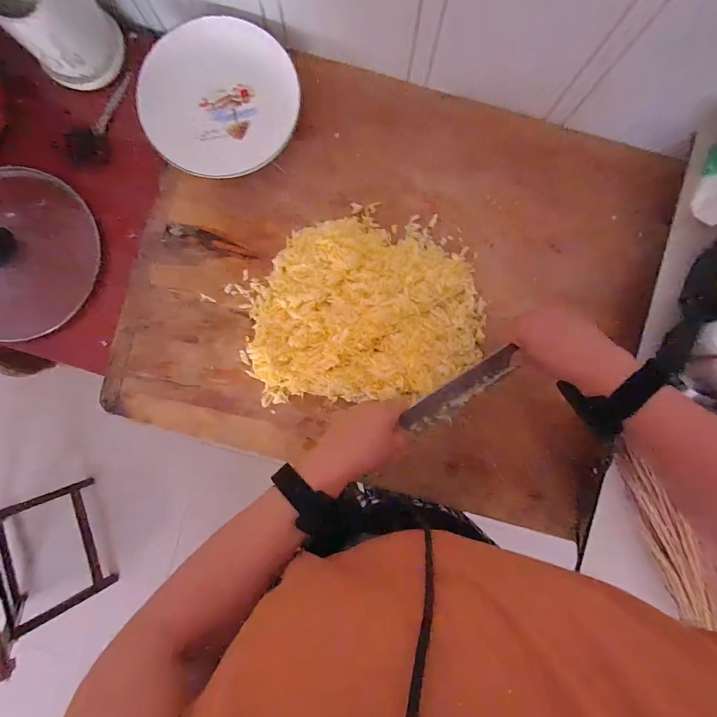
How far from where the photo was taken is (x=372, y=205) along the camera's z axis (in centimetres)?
48.6

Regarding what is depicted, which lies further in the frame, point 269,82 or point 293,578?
point 269,82

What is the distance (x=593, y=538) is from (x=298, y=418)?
43.4cm

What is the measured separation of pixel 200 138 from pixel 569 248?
527 millimetres

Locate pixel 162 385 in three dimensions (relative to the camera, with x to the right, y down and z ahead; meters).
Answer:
(-0.268, 0.036, 0.480)

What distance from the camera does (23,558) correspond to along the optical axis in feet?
3.801

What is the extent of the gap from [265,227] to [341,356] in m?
0.203

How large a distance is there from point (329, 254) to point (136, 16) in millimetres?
450

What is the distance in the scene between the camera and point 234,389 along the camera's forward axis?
18.86 inches

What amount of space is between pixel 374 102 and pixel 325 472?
49.1cm

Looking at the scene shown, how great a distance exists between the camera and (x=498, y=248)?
0.504 m

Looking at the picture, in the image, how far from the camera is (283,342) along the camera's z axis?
46.5cm

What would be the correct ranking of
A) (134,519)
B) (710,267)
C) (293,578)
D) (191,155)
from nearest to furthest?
(293,578) → (710,267) → (191,155) → (134,519)

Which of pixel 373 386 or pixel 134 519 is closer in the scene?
pixel 373 386

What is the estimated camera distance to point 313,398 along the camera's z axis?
0.487 meters

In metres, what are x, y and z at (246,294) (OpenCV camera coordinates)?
(-0.155, -0.089, 0.485)

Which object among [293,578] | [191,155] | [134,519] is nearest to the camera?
[293,578]

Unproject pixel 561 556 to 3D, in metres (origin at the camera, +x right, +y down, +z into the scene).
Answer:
(0.307, 0.299, 0.535)

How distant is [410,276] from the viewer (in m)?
0.458

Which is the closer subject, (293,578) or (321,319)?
(293,578)

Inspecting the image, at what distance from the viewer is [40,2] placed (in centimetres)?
40.0

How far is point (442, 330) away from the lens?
0.462 m

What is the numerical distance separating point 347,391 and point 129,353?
304mm
